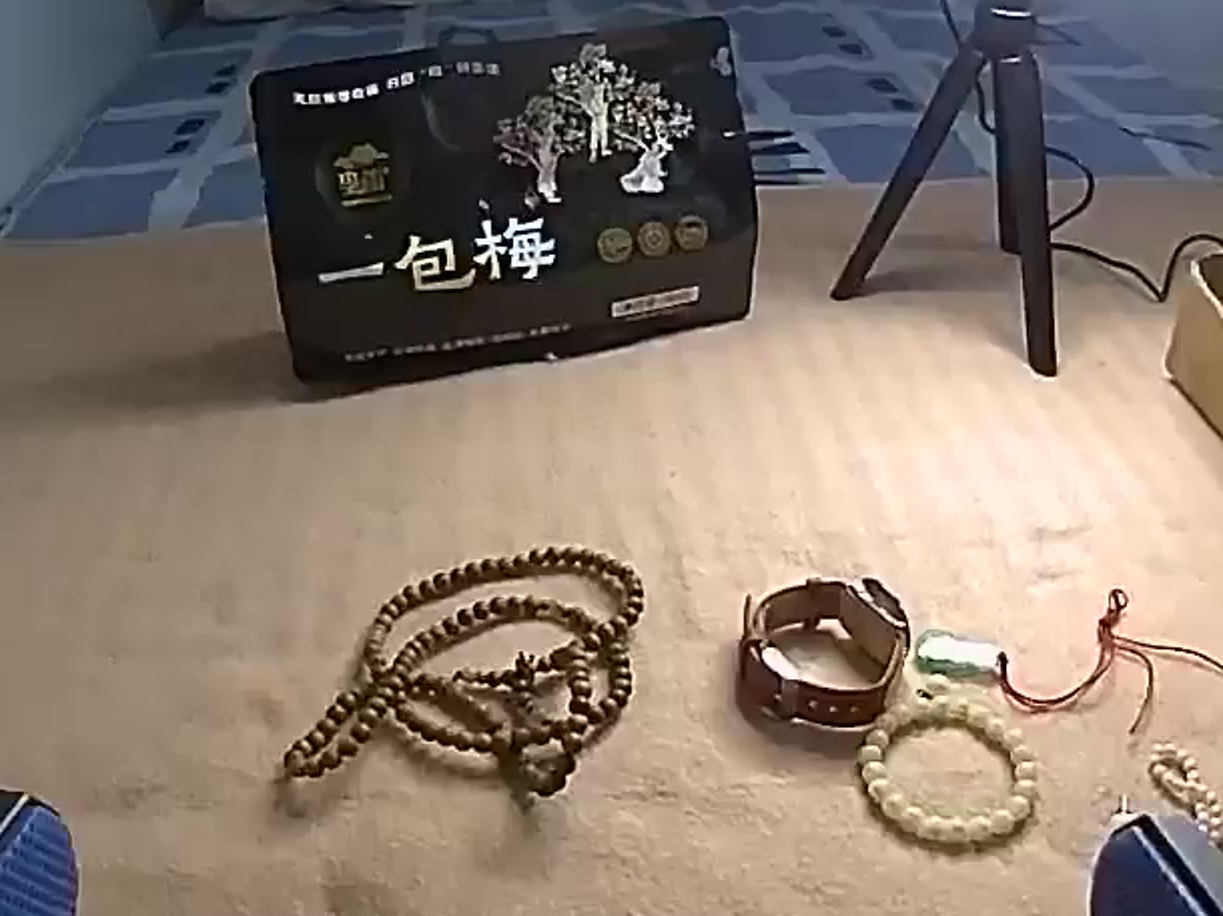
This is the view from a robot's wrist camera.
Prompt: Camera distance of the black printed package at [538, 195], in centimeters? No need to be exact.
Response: about 58 cm

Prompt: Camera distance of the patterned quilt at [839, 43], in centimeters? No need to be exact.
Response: about 110 cm

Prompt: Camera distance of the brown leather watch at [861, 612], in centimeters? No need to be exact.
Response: about 43 cm

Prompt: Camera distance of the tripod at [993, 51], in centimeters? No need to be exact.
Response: about 56 cm

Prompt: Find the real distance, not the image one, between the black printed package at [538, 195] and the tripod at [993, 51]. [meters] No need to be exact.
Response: about 0.24 m

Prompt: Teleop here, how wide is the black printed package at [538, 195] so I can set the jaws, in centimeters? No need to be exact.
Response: about 15 cm

